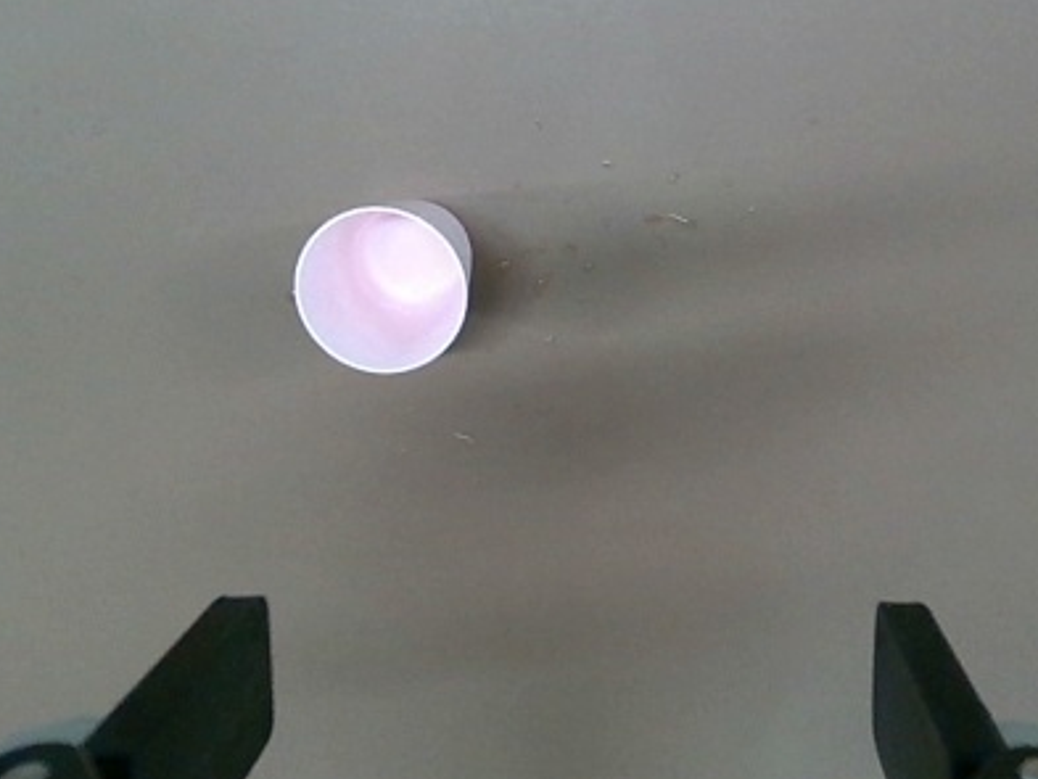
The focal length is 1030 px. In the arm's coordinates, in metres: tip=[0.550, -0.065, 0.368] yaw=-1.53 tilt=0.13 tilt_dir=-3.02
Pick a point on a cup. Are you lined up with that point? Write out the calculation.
Cup: pixel (381, 289)
Where the gripper would land: (613, 198)
Error right in the picture ≈ -0.120 m
Error up in the picture ≈ -0.042 m
Picture right, in the arm's axes = (cos(yaw), sin(yaw)) = (cos(-1.53), sin(-1.53)) = (0.041, -0.999)
Picture up, in the arm's axes = (-sin(yaw), cos(yaw)) = (0.999, 0.041)
Move = error right × picture right + error up × picture up = -0.120 × (0.041, -0.999) + (-0.042) × (0.999, 0.041) = (-0.047, 0.118) m
Goal = tip + move = (0.550, -0.065) + (-0.047, 0.118) = (0.503, 0.053) m
Distance to move = √((-0.047)² + 0.118²) = 0.127 m
Lined up (within 0.02 m)? 0.127 ≥ 0.02, so no
